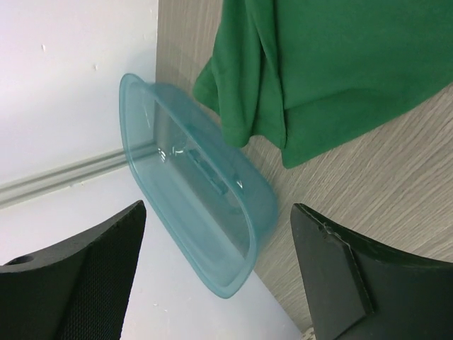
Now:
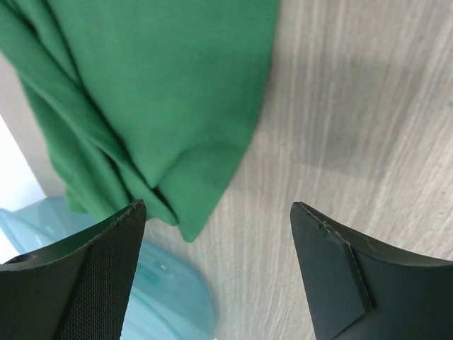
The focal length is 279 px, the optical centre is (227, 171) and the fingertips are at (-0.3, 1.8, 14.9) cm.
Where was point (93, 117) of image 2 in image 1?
[272, 26]
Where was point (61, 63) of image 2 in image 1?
out of view
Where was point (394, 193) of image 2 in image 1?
out of view
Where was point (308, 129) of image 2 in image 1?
out of view
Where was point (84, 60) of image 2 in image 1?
out of view
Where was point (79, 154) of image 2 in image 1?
[240, 52]
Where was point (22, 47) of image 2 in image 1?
out of view
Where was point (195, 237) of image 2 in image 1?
[294, 165]
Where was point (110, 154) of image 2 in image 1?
[270, 64]
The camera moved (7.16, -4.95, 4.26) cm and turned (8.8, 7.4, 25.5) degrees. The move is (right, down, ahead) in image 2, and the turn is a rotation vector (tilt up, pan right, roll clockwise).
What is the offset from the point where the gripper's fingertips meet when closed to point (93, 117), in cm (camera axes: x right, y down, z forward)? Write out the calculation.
In image 1: (272, 26)
Lens distortion: small
Corrected for the turn = (272, 26) rotated by (-8.8, -7.4, -25.5) degrees = (182, 78)
Parallax in x = 182 - 93 = 89 px
Pixels from centre = 182 - 227 = -45 px
Depth = (focal length · move right - pixels from centre · move ahead) / parallax = (279 · 7.16 - (-45) · 4.26) / 89 = (1997.64 - (-191.7)) / 89 = 2189.34 / 89 = 24.6 cm
Right of the camera = (x - centre x) · depth / focal length = (93 - 227) · 24.6 / 279 = -11.8 cm
Down from the camera = (y - centre y) · depth / focal length = (117 - 171) · 24.6 / 279 = -4.8 cm
From the fingertips = (right, down, depth) - fingertips = (-11.8, -4.8, 24.6) - (-0.3, 1.8, 14.9) = (-11.5, -6.6, 9.7) cm
If I closed now, would that point be between the fingertips? no
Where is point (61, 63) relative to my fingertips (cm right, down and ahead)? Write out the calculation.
In image 1: out of view, so can't triangulate
Estimated depth ≈ 22.6 cm
Right of the camera ≈ -13.6 cm
Down from the camera ≈ -8.9 cm
From the fingertips = (right, down, depth) - fingertips = (-13.6, -8.9, 22.6) - (-0.3, 1.8, 14.9) = (-13.3, -10.7, 7.7) cm
If I closed now, would that point be between the fingertips? no
